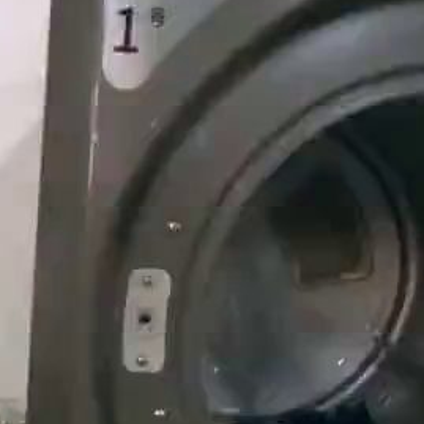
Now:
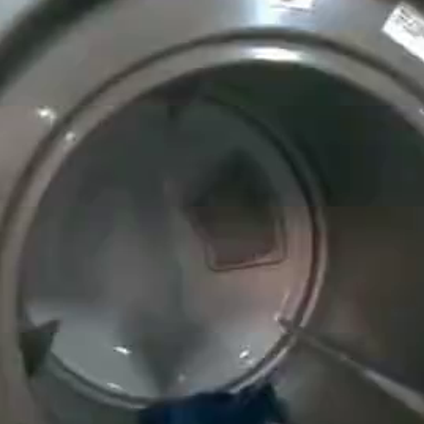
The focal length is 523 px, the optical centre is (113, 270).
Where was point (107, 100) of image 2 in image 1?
[293, 132]
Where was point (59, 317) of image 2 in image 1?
hidden
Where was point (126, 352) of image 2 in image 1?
[217, 370]
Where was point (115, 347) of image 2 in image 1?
[207, 364]
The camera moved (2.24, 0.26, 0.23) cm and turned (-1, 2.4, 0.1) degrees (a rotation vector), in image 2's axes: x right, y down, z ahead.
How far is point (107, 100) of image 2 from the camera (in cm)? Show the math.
Match in image 1: (293, 132)
Lens distortion: small
Corrected for the turn = (293, 132) rotated by (1, -2.4, -0.1) degrees = (269, 124)
Shift in x = 269 - 107 = 162 px
Pixels from centre = 269 - 113 = 156 px
Depth = (focal length × move right - pixels from centre × move ahead) / shift = (523 × 2.24 - 156 × 0.23) / 162 = (1171.52 - 35.88) / 162 = 1135.64 / 162 = 7.0 cm
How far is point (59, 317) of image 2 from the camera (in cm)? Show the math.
Match in image 1: hidden, so can't triangulate
Estimated depth ≈ 16.2 cm
